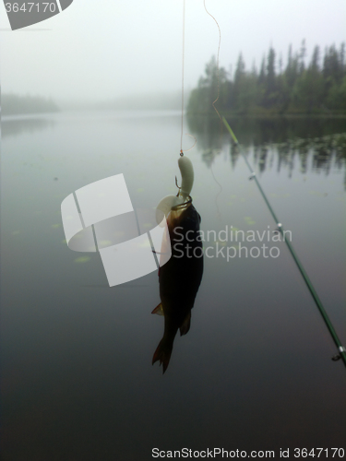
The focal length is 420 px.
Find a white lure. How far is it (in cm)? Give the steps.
Pixel: (183, 190)
Opposite edges: (159, 223), (191, 162)
Size in the image = √((191 - 159)² + (223 - 162)²) = 69 px
True size ≈ 6.5 cm
Depth = focal length · true size / size in the image = 420 · 6.5 / 69 = 39.6 cm
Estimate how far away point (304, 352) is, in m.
0.509
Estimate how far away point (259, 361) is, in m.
0.494
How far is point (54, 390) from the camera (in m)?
0.460
